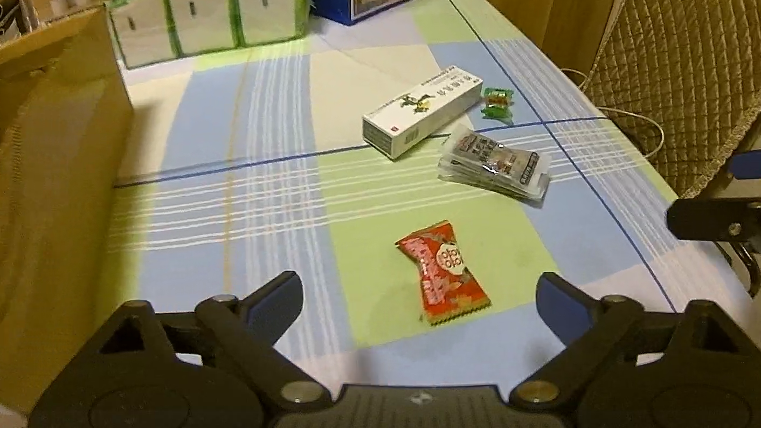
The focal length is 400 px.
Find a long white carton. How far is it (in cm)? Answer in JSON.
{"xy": [417, 112], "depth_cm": 34.2}
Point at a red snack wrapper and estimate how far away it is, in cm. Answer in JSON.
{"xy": [453, 292], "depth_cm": 24.4}
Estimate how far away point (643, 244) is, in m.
0.292
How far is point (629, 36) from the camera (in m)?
0.780
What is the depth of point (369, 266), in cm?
26.4
